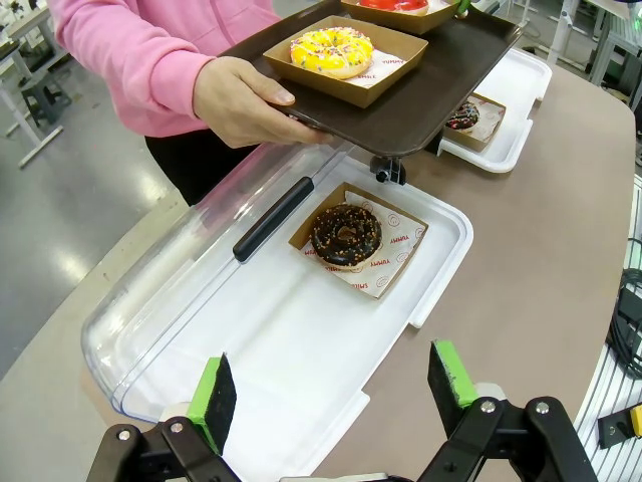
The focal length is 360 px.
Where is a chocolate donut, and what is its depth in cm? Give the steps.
Pixel: (346, 233)
Edge pixels: (317, 254), (375, 216)
Size in pixels = √((375 − 317)² + (254 − 216)²) = 69 px
Physical size ≈ 9.5 cm
Distance from the camera = focal length × physical size / size in pixels = 360 × 9.5 / 69 = 49.6 cm
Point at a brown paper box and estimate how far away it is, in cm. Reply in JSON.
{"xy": [299, 238], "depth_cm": 48.2}
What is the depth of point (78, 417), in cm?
124.1
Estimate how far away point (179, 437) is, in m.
0.09
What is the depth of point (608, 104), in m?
0.64
